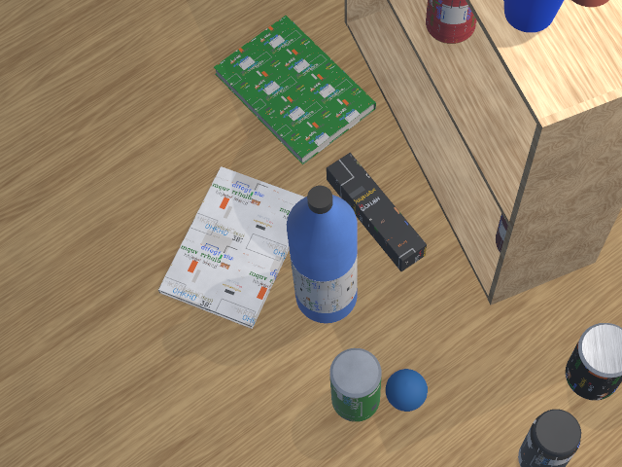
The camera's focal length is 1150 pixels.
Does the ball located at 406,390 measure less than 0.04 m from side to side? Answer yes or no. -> no
